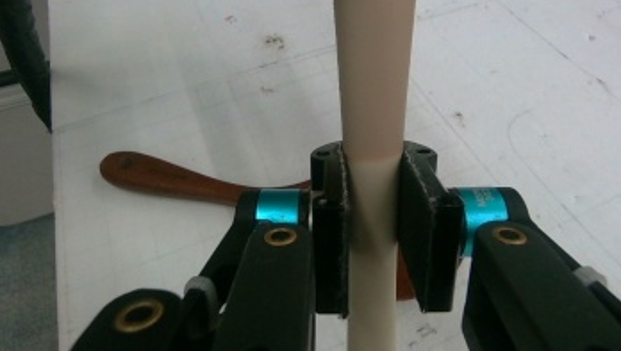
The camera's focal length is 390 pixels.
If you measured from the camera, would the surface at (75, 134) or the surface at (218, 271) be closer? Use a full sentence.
Of the two, the surface at (75, 134) and the surface at (218, 271), the one nearest the camera is the surface at (218, 271).
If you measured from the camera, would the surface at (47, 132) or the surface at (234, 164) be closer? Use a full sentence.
Of the two, the surface at (47, 132) and the surface at (234, 164), the one nearest the camera is the surface at (234, 164).
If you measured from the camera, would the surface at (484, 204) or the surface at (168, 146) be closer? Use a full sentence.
Of the two, the surface at (484, 204) and the surface at (168, 146), the one nearest the camera is the surface at (484, 204).
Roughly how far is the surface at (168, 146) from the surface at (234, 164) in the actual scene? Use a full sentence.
The estimated distance from the surface at (234, 164) to the surface at (168, 146) is 4.8 centimetres.
